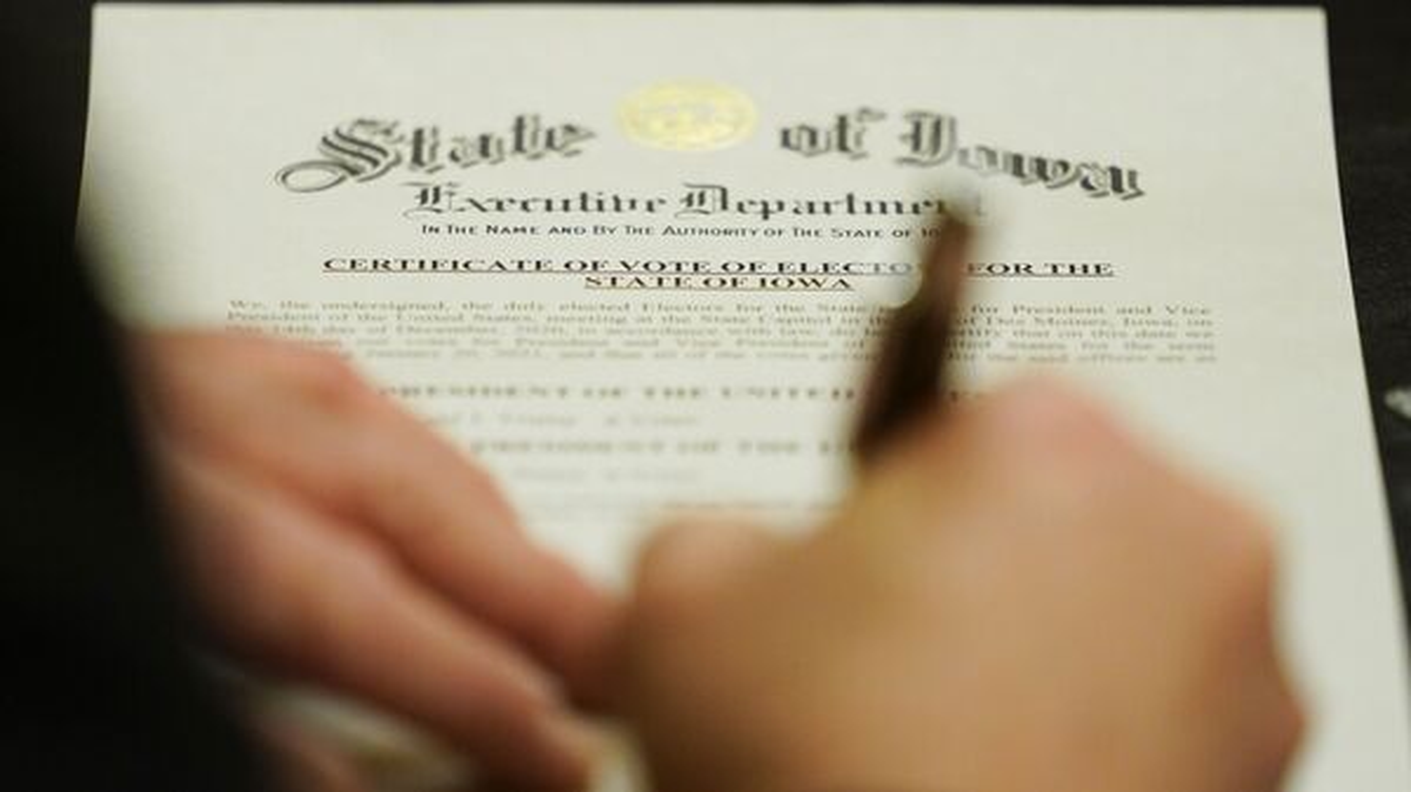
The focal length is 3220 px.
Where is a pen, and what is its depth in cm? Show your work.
Location: (913, 346)
Edge pixels: (864, 466), (963, 222)
Span in the image = sqrt((963 - 864)^2 + (466 - 222)^2) = 263 px
Physical span: about 3.8 cm
Distance from the camera = focal length * physical span / span in the image = 3220 * 3.8 / 263 = 46.5 cm
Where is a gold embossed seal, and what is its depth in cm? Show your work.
Location: (687, 116)
Edge pixels: (619, 116), (758, 116)
Span in the image = 758 - 619 = 139 px
Physical span: about 2.5 cm
Distance from the camera = focal length * physical span / span in the image = 3220 * 2.5 / 139 = 57.9 cm
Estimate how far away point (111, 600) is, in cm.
37.0
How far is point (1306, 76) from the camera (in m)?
0.599
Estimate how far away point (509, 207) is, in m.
0.572
